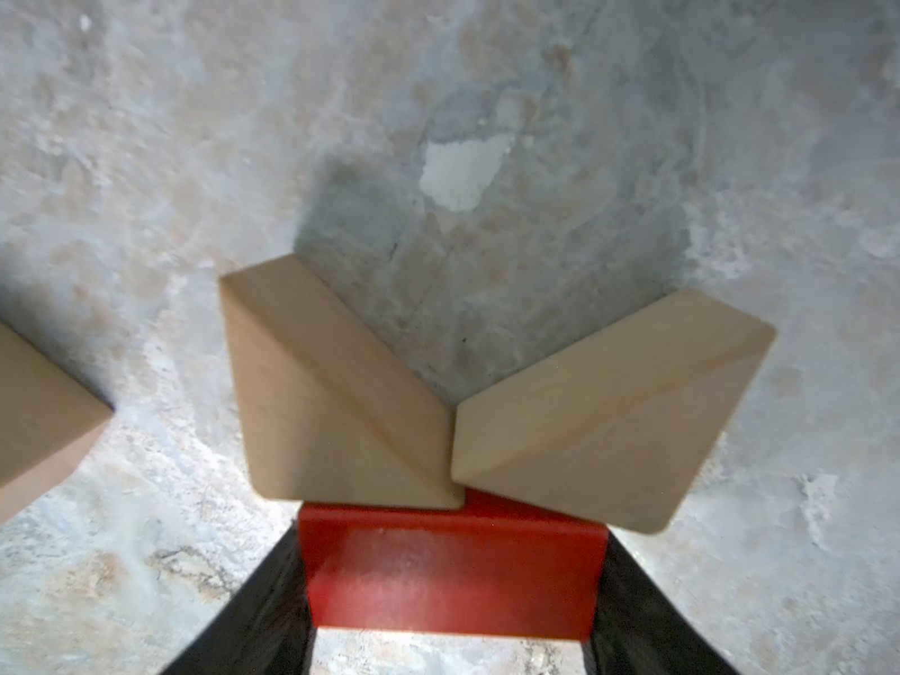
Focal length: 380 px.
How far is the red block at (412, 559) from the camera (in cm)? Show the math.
Real size ≈ 6.0 cm
Edges: (300, 553), (602, 570)
Size in the image = √((602 − 300)² + (570 − 553)²) = 302 px
Distance = focal length × real size ÷ size in the image = 380 × 6.0 ÷ 302 = 7.5 cm
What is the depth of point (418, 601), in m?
0.079
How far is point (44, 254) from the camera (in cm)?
9.0
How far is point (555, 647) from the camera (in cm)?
12.2
